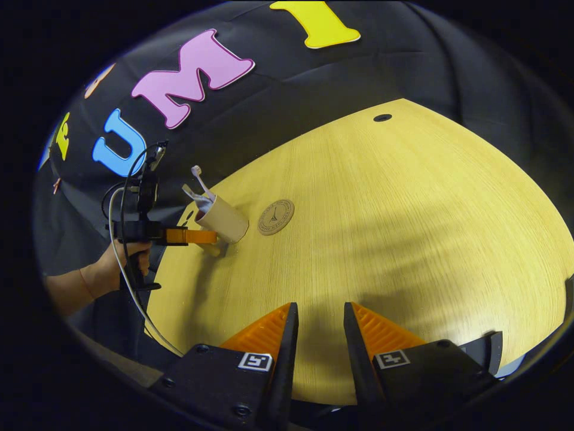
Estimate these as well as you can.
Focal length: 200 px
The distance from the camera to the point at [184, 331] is 334 mm.
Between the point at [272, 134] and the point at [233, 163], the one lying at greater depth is the point at [233, 163].
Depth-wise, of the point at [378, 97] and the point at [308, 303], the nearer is the point at [308, 303].
